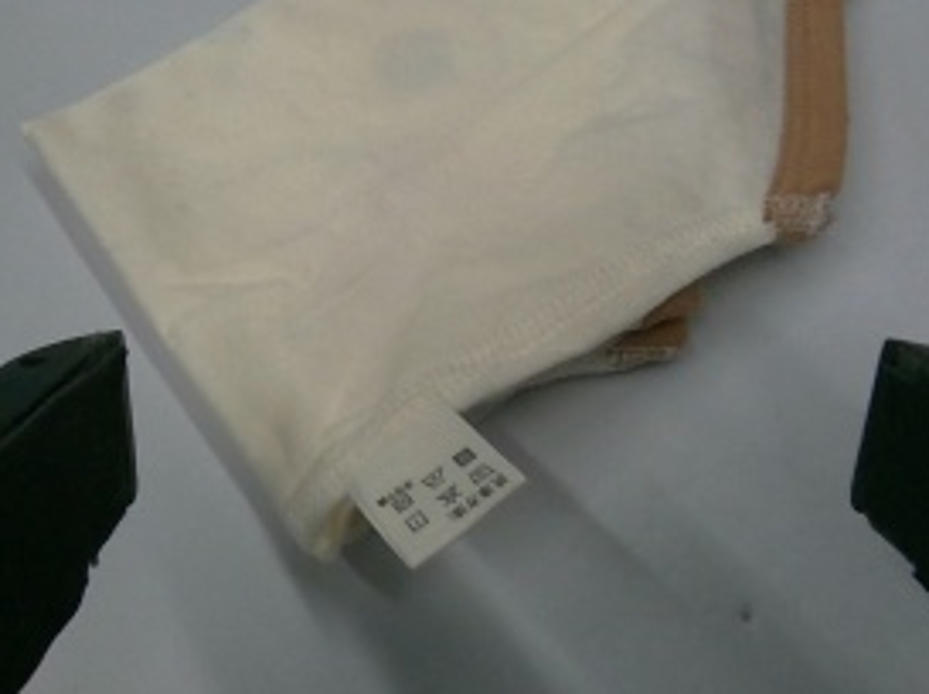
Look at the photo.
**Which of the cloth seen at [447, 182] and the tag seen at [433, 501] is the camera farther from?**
The cloth.

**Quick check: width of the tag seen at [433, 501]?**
1.9 cm.

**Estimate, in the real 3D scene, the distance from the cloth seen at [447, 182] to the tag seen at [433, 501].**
7.8 cm.

